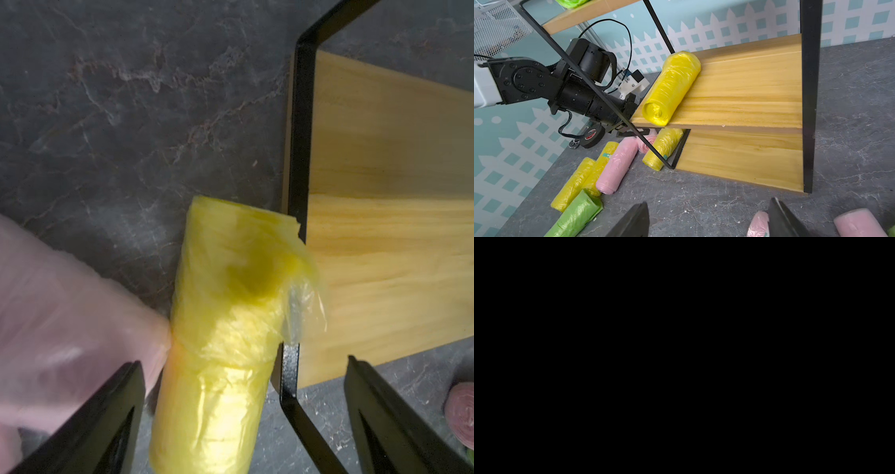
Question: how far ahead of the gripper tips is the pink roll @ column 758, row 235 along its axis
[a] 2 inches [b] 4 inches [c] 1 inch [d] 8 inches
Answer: [b]

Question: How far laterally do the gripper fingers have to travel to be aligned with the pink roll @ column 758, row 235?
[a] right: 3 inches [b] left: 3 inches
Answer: [a]

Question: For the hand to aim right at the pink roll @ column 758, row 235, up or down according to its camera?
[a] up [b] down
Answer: [b]

